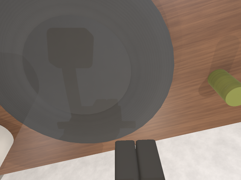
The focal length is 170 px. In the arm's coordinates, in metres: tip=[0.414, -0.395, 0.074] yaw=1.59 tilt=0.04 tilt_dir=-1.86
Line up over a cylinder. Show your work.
Cylinder: at (226, 87)
Spot straight below the gripper: (130, 76)
Error right in the image: about 0.106 m
Error up in the image: about 0.003 m
Image right, in the arm's axes = (cos(yaw), sin(yaw)) = (cos(1.59), sin(1.59)) = (-0.019, 1.000)
Image up, in the arm's axes = (-sin(yaw), cos(yaw)) = (-1.000, -0.019)
Move = error right * image right + error up * image up = 0.106 * (-0.019, 1.000) + 0.003 * (-1.000, -0.019) = (-0.005, 0.106) m
Goal = tip + move = (0.414, -0.395) + (-0.005, 0.106) = (0.409, -0.289) m
Length of the move = sqrt((-0.005)^2 + 0.106^2) = 0.106 m
Lined up to begin with (within 0.02 m)? 0.106 >= 0.02, so no
